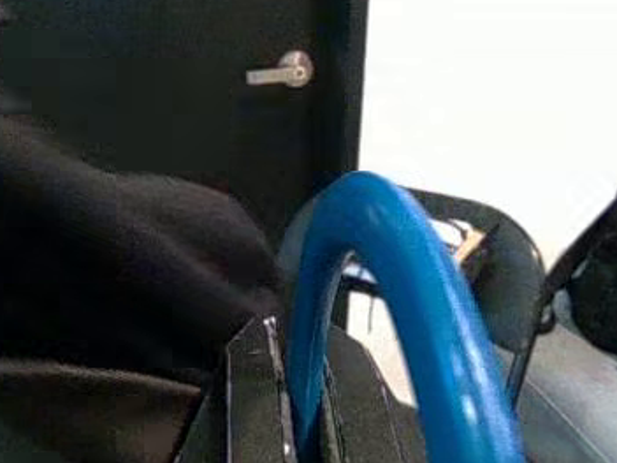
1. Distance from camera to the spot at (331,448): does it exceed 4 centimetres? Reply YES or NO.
YES.
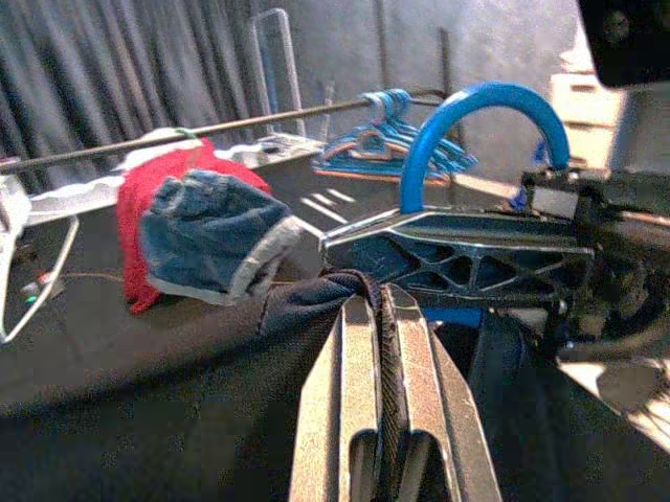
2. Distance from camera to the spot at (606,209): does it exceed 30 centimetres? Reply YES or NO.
NO.
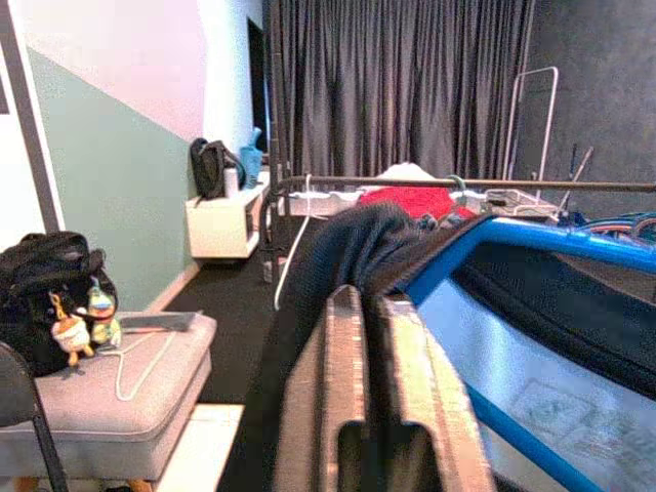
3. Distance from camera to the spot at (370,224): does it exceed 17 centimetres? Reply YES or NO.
NO.
